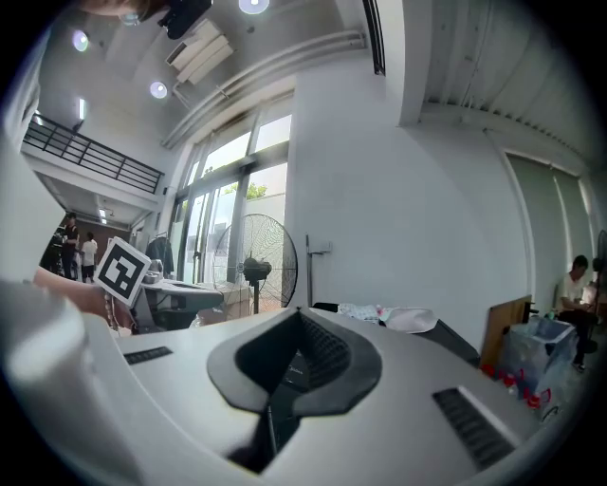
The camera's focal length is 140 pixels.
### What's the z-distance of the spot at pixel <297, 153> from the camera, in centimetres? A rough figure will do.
141 centimetres

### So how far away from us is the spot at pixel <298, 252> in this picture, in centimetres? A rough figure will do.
121 centimetres

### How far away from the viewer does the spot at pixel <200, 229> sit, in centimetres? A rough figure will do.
233 centimetres

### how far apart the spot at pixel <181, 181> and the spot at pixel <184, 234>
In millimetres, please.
2042 millimetres

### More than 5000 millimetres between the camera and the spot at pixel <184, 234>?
no

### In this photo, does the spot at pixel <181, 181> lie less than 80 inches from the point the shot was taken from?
no

